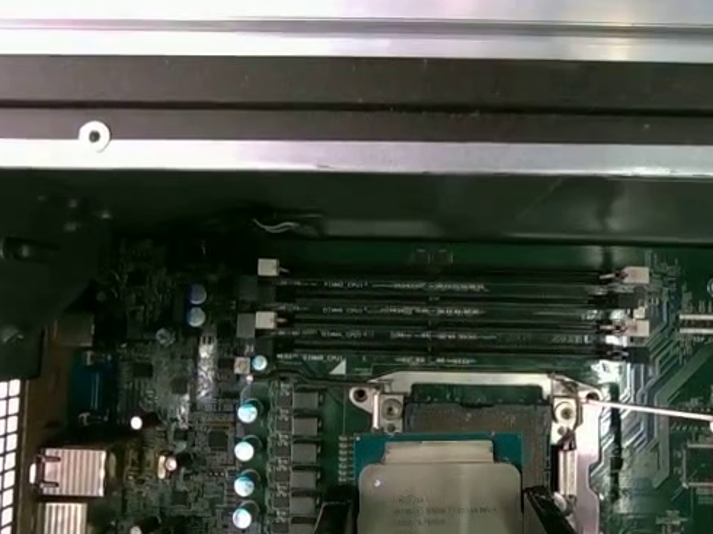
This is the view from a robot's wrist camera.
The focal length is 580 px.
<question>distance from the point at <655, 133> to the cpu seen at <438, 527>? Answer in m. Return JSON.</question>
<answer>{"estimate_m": 0.11}</answer>
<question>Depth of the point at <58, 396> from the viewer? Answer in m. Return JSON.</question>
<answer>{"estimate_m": 0.23}</answer>
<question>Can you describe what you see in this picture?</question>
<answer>A CPU is held at the bottom of the view over a green computer motherboard with a socket, black memory slots and rows of small components, inside a metal case.</answer>
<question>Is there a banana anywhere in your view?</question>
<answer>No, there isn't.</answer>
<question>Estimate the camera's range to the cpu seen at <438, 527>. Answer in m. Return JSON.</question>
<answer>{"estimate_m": 0.15}</answer>
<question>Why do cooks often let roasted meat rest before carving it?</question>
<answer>Resting lets the juices settle back through the meat, so less runs out when it is cut.</answer>
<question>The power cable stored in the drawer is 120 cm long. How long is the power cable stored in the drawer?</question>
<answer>120 cm</answer>
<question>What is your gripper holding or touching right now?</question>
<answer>My gripper is holding a CPU with a silver metal lid.</answer>
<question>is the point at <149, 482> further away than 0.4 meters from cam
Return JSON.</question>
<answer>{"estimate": false}</answer>
